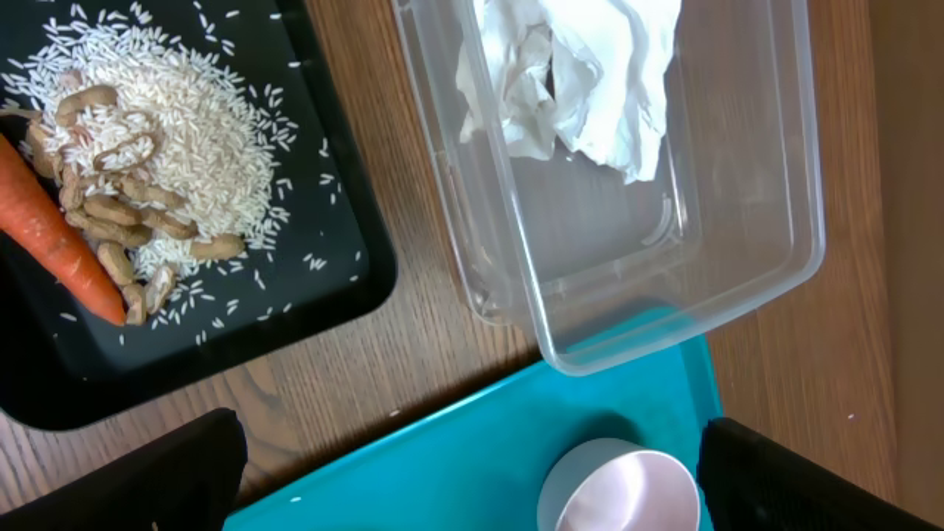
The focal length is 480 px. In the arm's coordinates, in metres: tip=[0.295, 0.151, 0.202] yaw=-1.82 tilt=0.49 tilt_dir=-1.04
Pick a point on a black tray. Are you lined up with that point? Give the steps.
Black tray: at (77, 376)
Going straight down, the gripper lands at: (350, 282)
Offset right in the image ≈ -0.140 m
Offset up in the image ≈ -0.044 m
Image right, in the arm's axes = (cos(yaw), sin(yaw)) = (cos(-1.82), sin(-1.82)) = (-0.247, -0.969)
Image up, in the arm's axes = (-sin(yaw), cos(yaw)) = (0.969, -0.247)
Move = offset right · image right + offset up · image up = -0.140 · (-0.247, -0.969) + (-0.044) · (0.969, -0.247) = (-0.008, 0.147) m
Target = tip + move = (0.295, 0.151) + (-0.008, 0.147) = (0.287, 0.298) m
Distance to move = √((-0.008)² + 0.147²) = 0.147 m
Lined up (within 0.02 m)? 0.147 ≥ 0.02, so no
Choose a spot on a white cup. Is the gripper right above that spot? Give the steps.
White cup: at (621, 487)
Going straight down, the gripper lands at: (350, 282)
Offset right in the image ≈ 0.198 m
Offset up in the image ≈ -0.167 m
Image right, in the arm's axes = (cos(yaw), sin(yaw)) = (cos(-1.82), sin(-1.82)) = (-0.247, -0.969)
Image up, in the arm's axes = (-sin(yaw), cos(yaw)) = (0.969, -0.247)
Move = offset right · image right + offset up · image up = 0.198 · (-0.247, -0.969) + (-0.167) · (0.969, -0.247) = (-0.211, -0.151) m
Target = tip + move = (0.295, 0.151) + (-0.211, -0.151) = (0.084, 0.000) m
Distance to move = √((-0.211)² + (-0.151)²) = 0.259 m
Lined up (within 0.02 m)? 0.259 ≥ 0.02, so no
